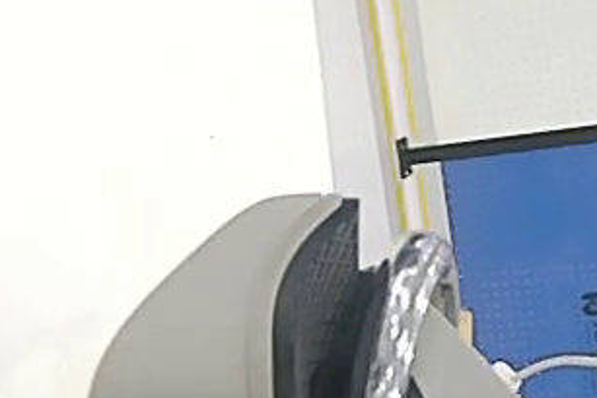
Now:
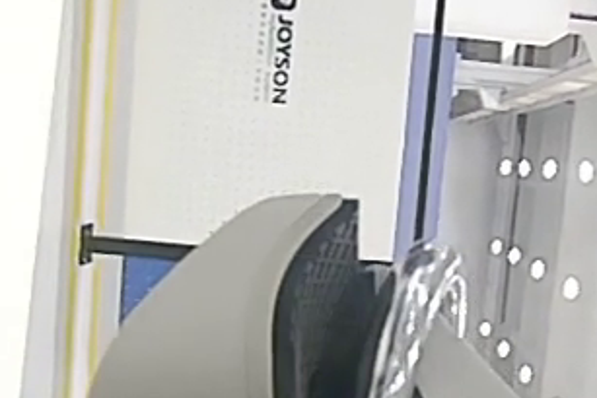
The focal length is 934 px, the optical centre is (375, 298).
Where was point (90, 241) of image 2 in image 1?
[407, 154]
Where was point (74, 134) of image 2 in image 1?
[371, 56]
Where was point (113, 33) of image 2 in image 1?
out of view
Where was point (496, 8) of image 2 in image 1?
out of view
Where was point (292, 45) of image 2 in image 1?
out of view
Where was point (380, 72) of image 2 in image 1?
out of view
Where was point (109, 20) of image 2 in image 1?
out of view
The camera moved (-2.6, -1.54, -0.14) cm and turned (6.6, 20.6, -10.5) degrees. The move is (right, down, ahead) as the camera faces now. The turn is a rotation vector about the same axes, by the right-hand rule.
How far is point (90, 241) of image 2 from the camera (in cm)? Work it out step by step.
Same point in image 1: (407, 154)
Lens distortion: small
Without the rotation = (407, 154) rotated by (-6.6, -20.6, 10.5) degrees = (81, 236)
Shift in x = 81 - 90 = -9 px, too small to triangulate
Depth ≈ 329.8 cm
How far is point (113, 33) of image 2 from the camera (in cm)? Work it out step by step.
Same point in image 1: out of view, so can't triangulate
Depth ≈ 323.0 cm
